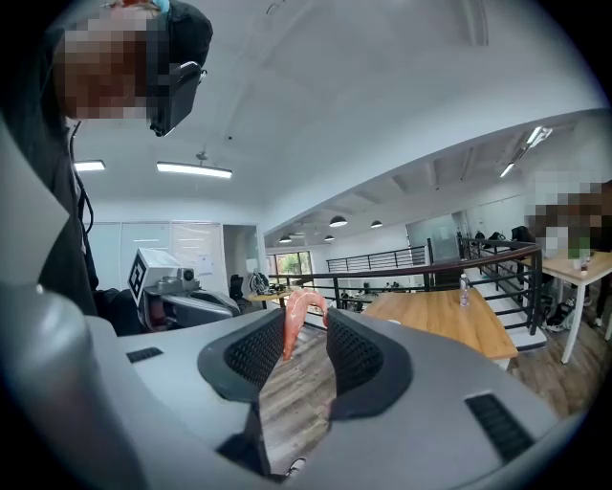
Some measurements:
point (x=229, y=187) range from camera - 2.97 m
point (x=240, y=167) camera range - 2.78 m
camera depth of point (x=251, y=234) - 3.51 m
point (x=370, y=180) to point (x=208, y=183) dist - 3.14 m
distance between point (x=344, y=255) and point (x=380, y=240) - 2.14 m
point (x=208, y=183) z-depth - 2.68 m
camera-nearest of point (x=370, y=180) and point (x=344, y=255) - point (x=370, y=180)
